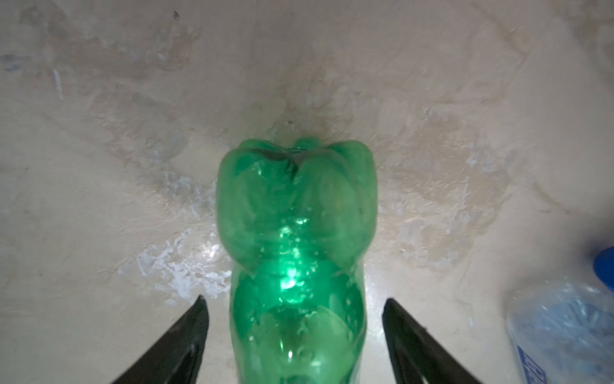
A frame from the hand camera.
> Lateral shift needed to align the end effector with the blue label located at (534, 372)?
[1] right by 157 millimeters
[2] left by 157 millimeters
[1] right by 157 millimeters
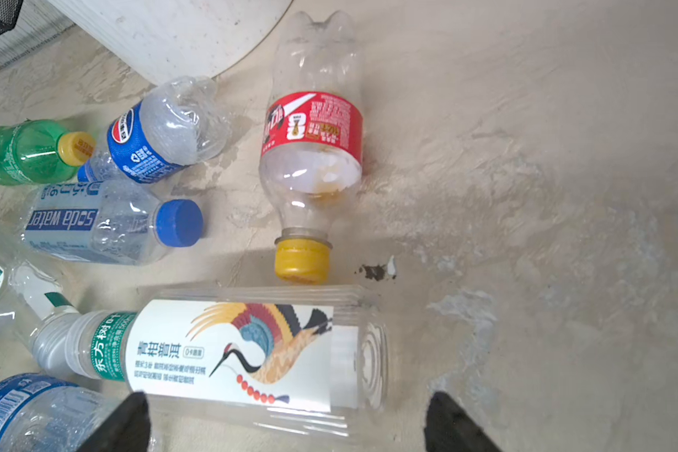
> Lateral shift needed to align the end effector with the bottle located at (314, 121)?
Right by 17 millimeters.
